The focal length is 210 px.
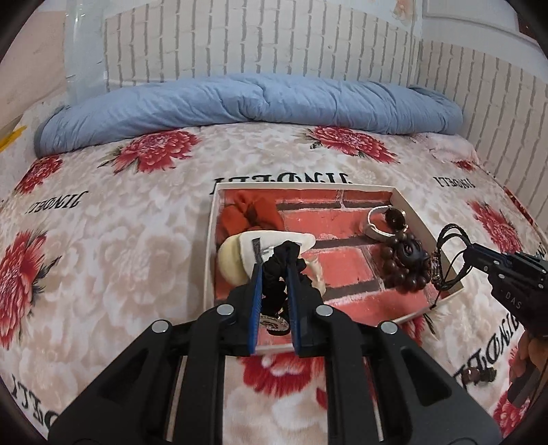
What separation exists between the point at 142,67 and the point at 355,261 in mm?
1192

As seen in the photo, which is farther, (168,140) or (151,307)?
(168,140)

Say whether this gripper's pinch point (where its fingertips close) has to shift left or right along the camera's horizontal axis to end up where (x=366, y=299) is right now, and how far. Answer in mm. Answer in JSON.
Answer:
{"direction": "right", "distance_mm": 110}

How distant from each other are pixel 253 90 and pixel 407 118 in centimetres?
61.1

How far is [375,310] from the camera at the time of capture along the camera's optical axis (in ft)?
0.692

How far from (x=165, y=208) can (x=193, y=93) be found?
46.3 cm

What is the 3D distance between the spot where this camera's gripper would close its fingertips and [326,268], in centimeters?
14.2

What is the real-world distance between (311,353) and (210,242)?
19.2 cm

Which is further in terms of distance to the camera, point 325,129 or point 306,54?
point 306,54

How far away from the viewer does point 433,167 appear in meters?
0.547

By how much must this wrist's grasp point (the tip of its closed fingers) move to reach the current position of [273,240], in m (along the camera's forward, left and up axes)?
(0.110, 0.001, 0.009)

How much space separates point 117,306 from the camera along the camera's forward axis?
17.9 cm

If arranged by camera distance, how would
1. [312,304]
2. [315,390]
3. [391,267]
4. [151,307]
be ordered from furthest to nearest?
[391,267]
[151,307]
[315,390]
[312,304]

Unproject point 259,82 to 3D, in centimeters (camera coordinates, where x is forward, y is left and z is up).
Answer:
(63.7, 5.3, 47.8)

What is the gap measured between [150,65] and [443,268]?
1.291m

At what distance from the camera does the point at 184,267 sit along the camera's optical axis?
0.780 feet

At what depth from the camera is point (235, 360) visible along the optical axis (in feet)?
0.545

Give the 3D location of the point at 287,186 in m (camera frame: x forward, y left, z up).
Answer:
(0.334, -0.021, 0.050)

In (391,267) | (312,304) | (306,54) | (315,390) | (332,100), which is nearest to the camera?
(312,304)

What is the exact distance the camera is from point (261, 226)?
0.248 m

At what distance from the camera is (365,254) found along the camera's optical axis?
274 mm

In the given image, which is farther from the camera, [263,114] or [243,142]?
[263,114]

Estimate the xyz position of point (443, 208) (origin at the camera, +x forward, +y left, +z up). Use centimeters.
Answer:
(37.2, -38.9, 2.0)

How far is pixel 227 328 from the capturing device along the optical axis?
70 mm

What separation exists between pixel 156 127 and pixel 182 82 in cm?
21.2

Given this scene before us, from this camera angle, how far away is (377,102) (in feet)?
2.192

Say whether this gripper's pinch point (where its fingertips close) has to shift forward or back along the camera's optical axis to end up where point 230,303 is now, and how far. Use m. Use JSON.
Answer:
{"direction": "back", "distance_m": 0.048}
